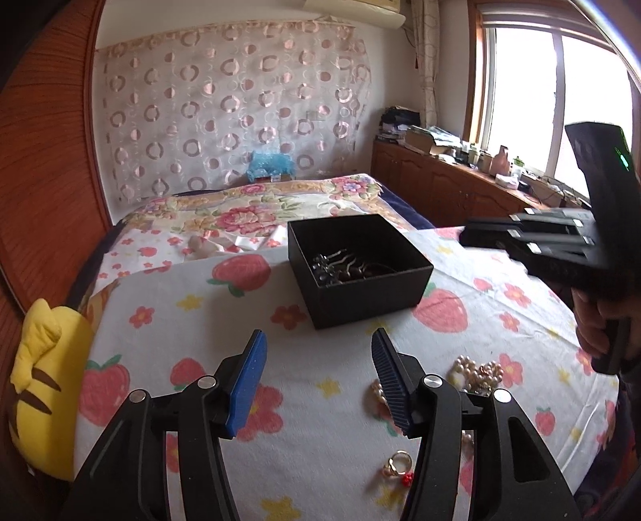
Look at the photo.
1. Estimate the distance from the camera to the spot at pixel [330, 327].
0.243 meters, roughly.
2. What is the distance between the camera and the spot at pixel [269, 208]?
Maybe 1.145 meters.
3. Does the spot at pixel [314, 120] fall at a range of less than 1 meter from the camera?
No
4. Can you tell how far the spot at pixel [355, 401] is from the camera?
The camera is 0.181 meters from the spot at pixel [355, 401].
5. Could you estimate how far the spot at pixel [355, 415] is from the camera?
About 0.171 meters.
